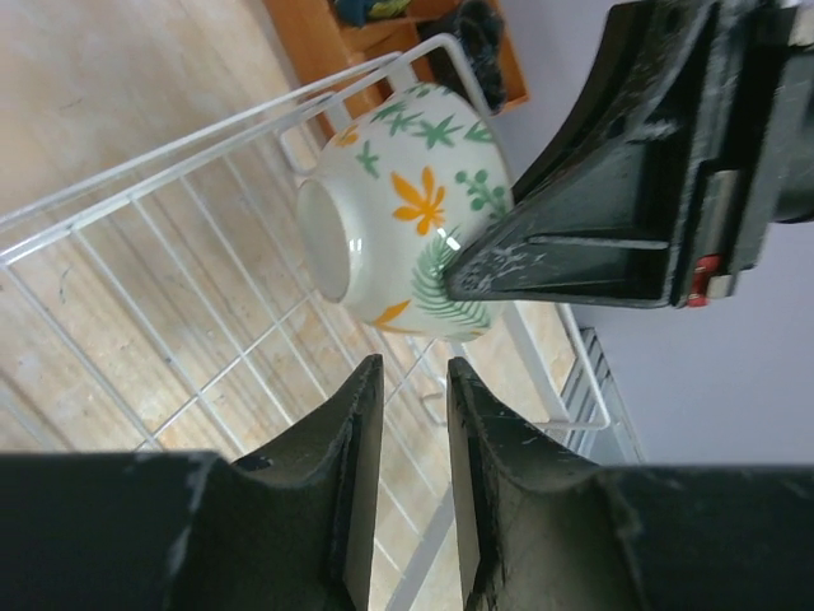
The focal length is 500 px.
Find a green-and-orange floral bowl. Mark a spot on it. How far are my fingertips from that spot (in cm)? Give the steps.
Where the fingertips would meet: at (416, 370), depth: about 14.9 cm
Green-and-orange floral bowl: at (411, 183), depth: about 18.1 cm
Ahead = object depth - fingertip depth = 18.1 - 14.9 = 3.2 cm
Right of the fingertips: about -0.2 cm
Down from the fingertips: about -6.4 cm
Total distance = sqrt(ahead^2 + right^2 + down^2) = sqrt(3.2^2 + (-0.2)^2 + (-6.4)^2) = 7.2 cm
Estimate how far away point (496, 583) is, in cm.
6.5
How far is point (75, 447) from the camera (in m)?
0.217
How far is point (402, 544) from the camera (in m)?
0.359
